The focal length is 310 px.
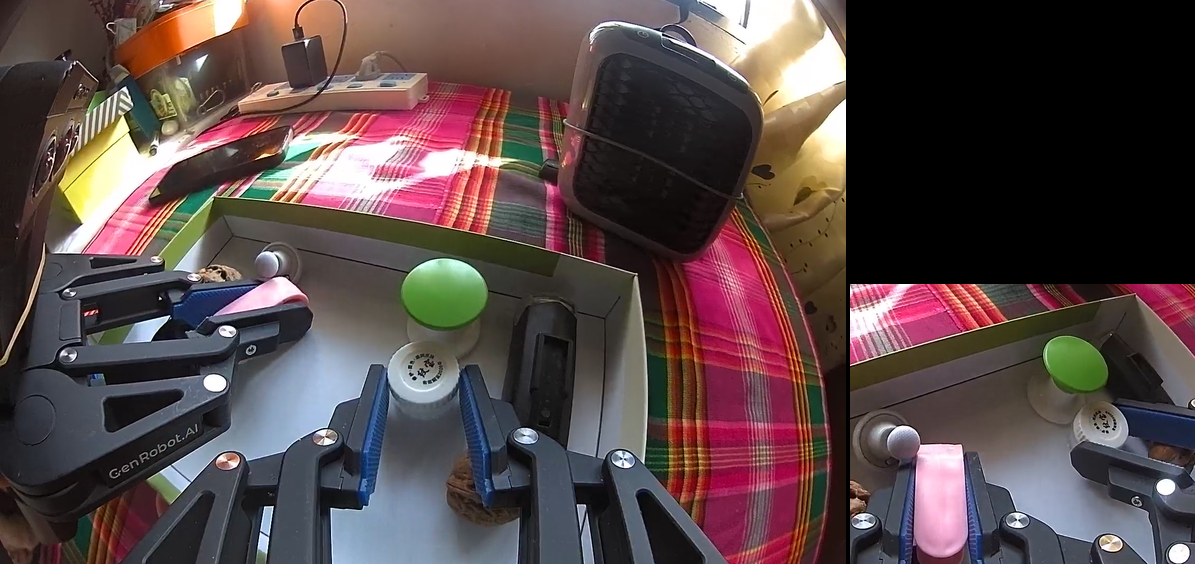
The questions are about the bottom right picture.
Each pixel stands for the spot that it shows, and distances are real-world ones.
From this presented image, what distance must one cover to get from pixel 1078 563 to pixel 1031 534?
0.016 metres

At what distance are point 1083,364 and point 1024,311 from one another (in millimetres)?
80

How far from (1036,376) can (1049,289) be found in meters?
0.096

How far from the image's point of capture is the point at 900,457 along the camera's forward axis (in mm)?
101

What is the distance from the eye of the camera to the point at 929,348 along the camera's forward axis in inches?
4.67

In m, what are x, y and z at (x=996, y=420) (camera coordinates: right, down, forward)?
(-0.013, -0.002, 0.147)

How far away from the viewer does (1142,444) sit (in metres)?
0.165

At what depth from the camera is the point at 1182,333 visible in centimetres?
24.3

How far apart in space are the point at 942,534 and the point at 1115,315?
16.5 cm

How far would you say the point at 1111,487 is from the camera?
0.386 ft

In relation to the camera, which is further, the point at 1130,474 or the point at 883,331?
the point at 883,331

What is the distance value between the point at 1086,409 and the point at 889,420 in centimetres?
8.7

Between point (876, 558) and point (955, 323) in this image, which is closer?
point (876, 558)

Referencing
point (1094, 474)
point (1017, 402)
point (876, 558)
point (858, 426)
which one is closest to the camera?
point (876, 558)

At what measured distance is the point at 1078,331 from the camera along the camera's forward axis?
17.3cm

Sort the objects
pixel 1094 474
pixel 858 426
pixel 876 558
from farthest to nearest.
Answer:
1. pixel 1094 474
2. pixel 858 426
3. pixel 876 558

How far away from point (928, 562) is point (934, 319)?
140mm

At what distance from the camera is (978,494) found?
94 mm

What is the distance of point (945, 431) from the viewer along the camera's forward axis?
0.449ft

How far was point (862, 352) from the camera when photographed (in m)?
0.146

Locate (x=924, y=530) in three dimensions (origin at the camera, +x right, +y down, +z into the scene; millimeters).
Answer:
(-29, 35, 90)

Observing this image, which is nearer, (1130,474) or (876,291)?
(1130,474)

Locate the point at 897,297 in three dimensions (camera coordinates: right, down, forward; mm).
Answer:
(-79, -82, 174)
